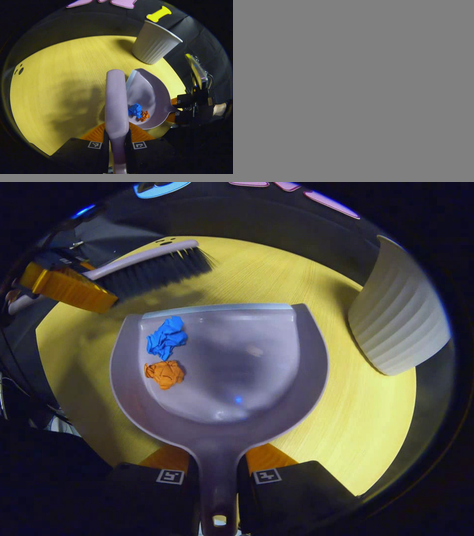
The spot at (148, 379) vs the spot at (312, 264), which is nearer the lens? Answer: spot at (148, 379)
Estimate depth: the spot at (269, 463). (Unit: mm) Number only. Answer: 81
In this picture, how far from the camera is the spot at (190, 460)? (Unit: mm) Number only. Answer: 82
